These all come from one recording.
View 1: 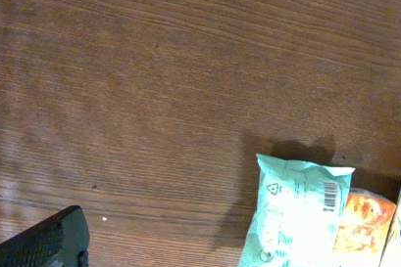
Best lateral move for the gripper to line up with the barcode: right.
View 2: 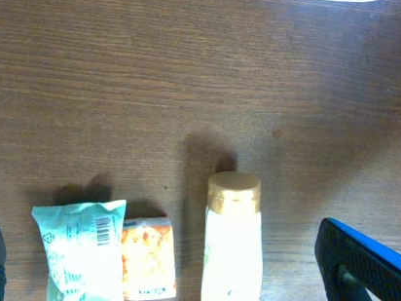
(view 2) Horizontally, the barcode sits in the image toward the left.
